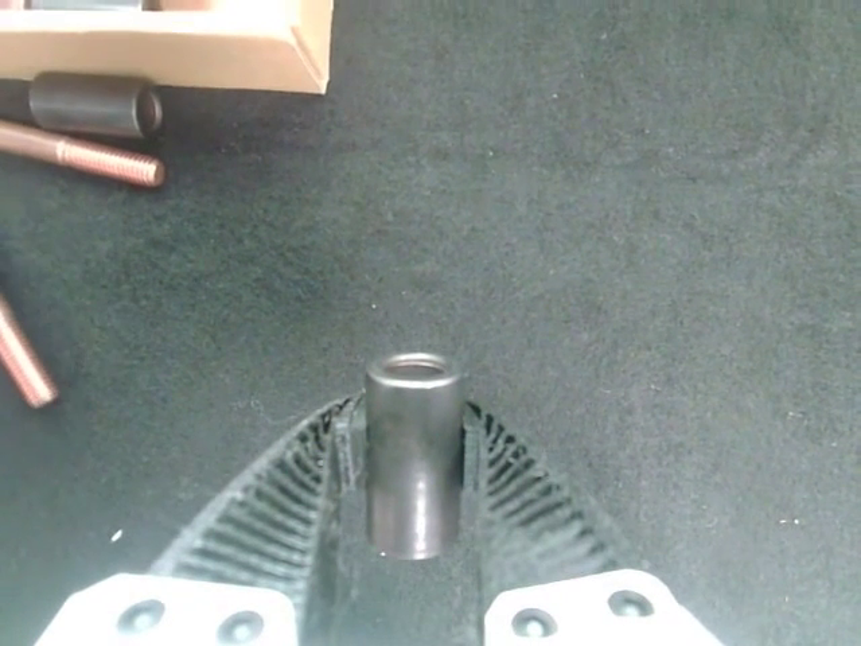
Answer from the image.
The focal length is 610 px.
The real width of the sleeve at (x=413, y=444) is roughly 19 millimeters.
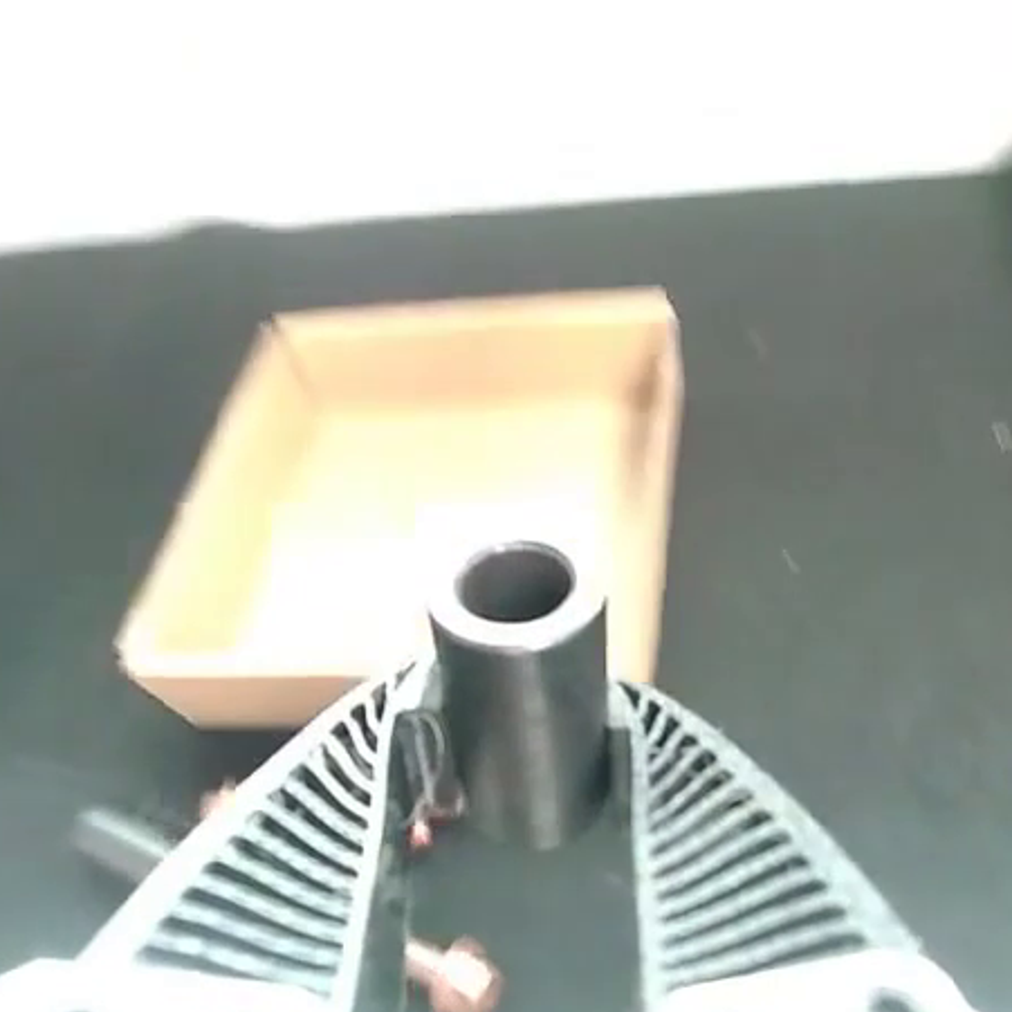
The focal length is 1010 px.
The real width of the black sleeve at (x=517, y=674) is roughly 19 millimeters.
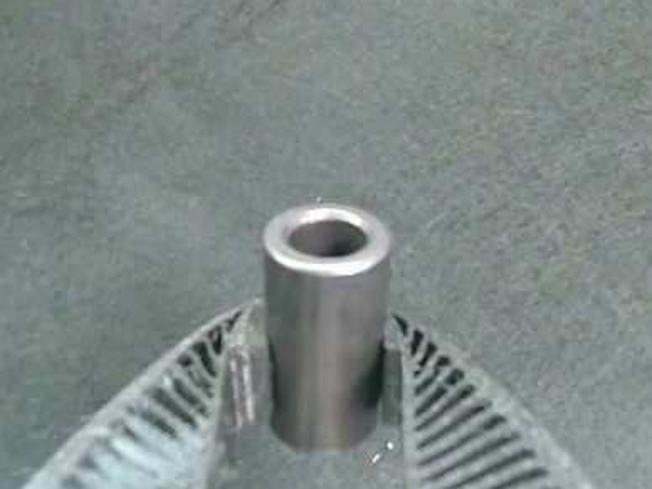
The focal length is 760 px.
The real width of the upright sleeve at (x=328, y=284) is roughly 18 millimeters.
